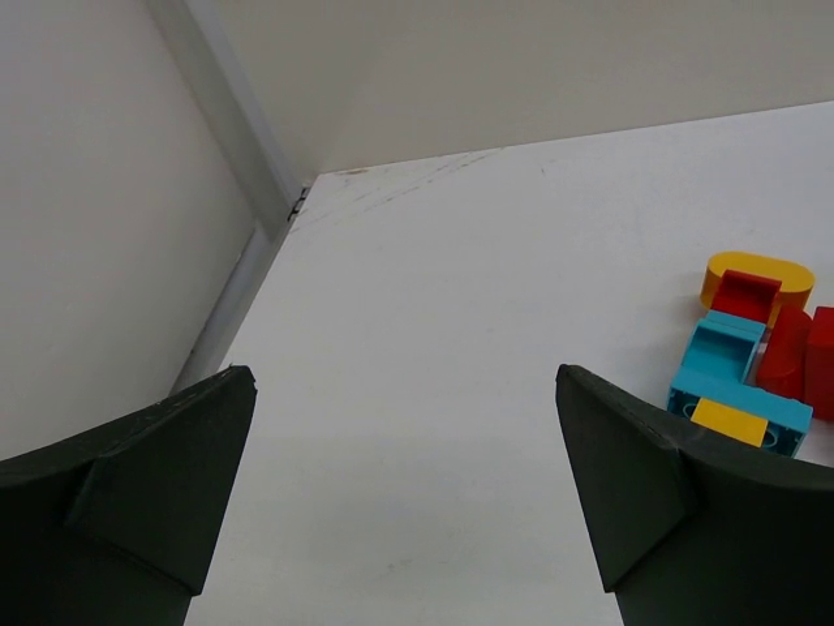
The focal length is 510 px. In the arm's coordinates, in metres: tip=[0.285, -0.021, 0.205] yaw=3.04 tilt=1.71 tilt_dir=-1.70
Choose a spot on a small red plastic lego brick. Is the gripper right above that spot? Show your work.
Small red plastic lego brick: at (746, 294)
Going straight down, the gripper lands at: (492, 604)
Offset right in the image ≈ 0.182 m
Offset up in the image ≈ 0.144 m
Image right, in the arm's axes = (cos(yaw), sin(yaw)) = (cos(3.04), sin(3.04)) = (-0.995, 0.101)
Image up, in the arm's axes = (-sin(yaw), cos(yaw)) = (-0.101, -0.995)
Move = offset right × image right + offset up × image up = 0.182 × (-0.995, 0.101) + 0.144 × (-0.101, -0.995) = (-0.196, -0.125) m
Target = tip + move = (0.285, -0.021) + (-0.196, -0.125) = (0.089, -0.146) m
Length of the move = √((-0.196)² + (-0.125)²) = 0.232 m
Lined up (within 0.02 m)? 0.232 ≥ 0.02, so no
